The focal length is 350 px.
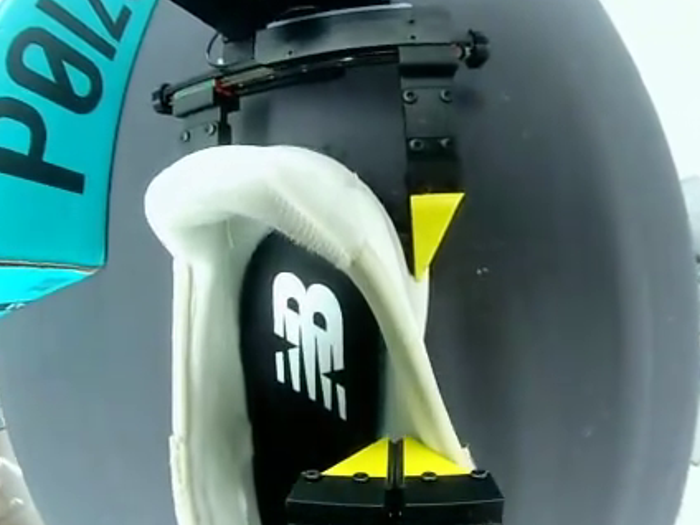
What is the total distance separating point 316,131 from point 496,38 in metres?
0.13

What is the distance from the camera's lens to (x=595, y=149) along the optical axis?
0.521ft

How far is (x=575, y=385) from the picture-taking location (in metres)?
0.15

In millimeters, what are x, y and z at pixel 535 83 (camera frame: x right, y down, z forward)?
(105, -113, 169)

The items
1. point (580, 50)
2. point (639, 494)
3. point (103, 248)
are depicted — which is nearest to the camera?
point (639, 494)

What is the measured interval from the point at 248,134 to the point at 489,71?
146mm

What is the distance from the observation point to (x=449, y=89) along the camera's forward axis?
0.393 feet

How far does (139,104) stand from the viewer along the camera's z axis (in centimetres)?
21.9

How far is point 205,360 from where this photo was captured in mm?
101

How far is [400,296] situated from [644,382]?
0.17 m

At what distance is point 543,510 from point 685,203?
217mm

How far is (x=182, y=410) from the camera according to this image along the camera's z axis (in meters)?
0.09

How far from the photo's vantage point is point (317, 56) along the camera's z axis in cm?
11.9

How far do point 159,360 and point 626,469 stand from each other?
0.990 ft

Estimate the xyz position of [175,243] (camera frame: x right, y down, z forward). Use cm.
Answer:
(-4.6, -0.6, 8.4)

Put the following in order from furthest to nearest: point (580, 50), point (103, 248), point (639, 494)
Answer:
point (103, 248) > point (580, 50) > point (639, 494)

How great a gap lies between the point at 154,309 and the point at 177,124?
0.404ft

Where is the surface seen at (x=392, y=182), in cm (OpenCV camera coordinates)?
(2.1, -4.1, 17.5)

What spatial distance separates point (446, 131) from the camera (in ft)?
0.40

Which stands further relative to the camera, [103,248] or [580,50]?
[103,248]

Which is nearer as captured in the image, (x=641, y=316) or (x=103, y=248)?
(x=641, y=316)

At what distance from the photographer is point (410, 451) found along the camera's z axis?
0.311 ft

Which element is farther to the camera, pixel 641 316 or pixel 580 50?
pixel 580 50
